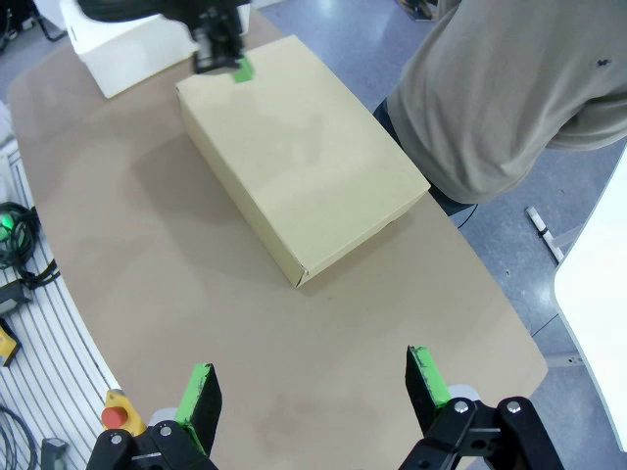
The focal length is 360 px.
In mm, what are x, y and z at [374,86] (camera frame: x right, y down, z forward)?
(354, -802, 1652)

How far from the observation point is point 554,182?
1512mm

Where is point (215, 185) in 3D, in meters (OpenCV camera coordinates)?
(-0.141, -0.096, 0.547)

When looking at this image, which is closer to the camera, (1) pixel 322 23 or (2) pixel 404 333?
(2) pixel 404 333

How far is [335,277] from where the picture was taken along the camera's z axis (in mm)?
503

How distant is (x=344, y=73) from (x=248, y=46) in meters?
1.21

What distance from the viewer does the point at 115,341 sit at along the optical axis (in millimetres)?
480

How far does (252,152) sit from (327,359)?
29.1 centimetres

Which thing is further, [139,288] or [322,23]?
[322,23]

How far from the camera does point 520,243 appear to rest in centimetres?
143.9

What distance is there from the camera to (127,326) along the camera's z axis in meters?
0.49

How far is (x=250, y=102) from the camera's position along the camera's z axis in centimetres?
44.1

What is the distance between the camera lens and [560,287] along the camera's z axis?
18.93 inches

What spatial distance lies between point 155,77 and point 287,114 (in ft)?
1.14

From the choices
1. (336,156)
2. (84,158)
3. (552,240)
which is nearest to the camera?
(336,156)

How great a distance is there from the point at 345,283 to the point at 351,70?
1536 millimetres

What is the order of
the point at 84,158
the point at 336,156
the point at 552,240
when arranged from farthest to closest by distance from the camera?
the point at 552,240, the point at 84,158, the point at 336,156

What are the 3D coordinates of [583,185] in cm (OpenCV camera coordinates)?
(151.1, -33.0, 149.9)

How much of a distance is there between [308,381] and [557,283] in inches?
16.91

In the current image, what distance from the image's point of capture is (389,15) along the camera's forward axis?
70.60 inches

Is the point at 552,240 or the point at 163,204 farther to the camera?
the point at 552,240

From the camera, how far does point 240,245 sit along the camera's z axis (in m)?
0.52

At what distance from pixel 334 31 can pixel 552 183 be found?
1436 mm
